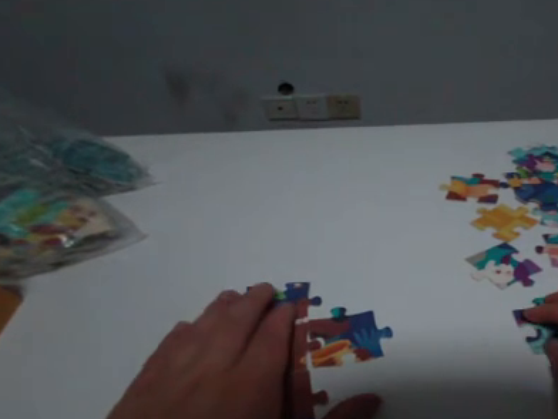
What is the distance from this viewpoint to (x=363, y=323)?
0.293 m

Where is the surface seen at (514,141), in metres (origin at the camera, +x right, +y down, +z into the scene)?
(0.245, -0.103, 0.443)

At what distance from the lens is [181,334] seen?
29.8cm

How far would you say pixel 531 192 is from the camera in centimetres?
36.6

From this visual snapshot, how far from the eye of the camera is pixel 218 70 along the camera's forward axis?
137.3 cm

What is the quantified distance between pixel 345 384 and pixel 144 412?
103 millimetres

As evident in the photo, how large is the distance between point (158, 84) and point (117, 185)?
1.033 meters

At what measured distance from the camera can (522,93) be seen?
3.882 feet

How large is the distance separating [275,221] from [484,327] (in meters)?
0.215

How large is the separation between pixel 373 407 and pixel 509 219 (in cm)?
23.1

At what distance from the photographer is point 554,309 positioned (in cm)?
22.8

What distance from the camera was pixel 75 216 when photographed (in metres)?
0.404

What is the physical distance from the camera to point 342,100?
130.8cm

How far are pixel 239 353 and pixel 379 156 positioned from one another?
0.975 feet

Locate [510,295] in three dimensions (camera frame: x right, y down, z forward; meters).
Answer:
(0.162, 0.079, 0.281)

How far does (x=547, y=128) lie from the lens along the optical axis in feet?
1.488

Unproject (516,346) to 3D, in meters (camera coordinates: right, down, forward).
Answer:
(0.149, 0.117, 0.246)
